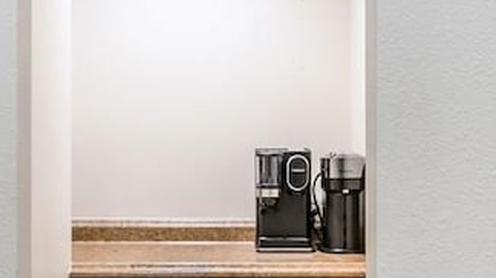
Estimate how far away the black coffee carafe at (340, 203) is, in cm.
359.8
